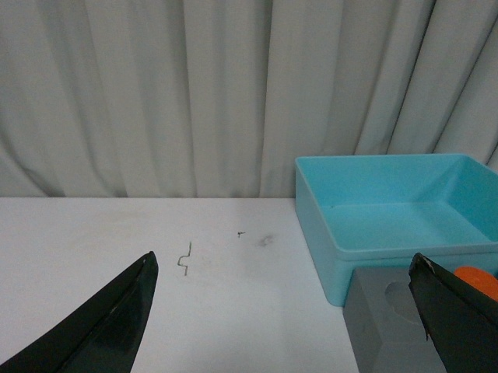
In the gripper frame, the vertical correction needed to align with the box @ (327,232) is 15.5 cm down.
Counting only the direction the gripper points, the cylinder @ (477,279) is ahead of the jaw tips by 15.9 cm.
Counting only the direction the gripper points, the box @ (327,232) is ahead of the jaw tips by 21.3 cm.
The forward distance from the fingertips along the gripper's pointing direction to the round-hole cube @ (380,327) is 10.1 cm.
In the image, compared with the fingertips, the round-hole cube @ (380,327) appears lower.
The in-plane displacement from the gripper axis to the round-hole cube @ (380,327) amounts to 11.0 cm to the right and 17.6 cm down.
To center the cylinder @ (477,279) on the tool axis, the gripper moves 23.5 cm to the right and 17.6 cm down.
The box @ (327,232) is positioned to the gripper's right.
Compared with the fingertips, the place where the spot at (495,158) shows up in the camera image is higher.
